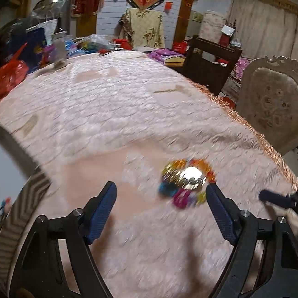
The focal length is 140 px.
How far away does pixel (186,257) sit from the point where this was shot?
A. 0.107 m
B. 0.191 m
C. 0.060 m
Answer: A
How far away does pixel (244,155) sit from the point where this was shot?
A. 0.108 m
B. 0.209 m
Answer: B
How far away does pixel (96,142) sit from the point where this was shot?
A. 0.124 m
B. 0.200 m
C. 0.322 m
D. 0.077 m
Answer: B
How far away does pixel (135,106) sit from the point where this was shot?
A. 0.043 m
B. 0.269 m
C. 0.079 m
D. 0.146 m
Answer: B
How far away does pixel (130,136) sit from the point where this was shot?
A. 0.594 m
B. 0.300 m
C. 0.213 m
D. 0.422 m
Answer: C
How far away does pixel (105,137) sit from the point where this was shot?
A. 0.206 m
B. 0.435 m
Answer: A
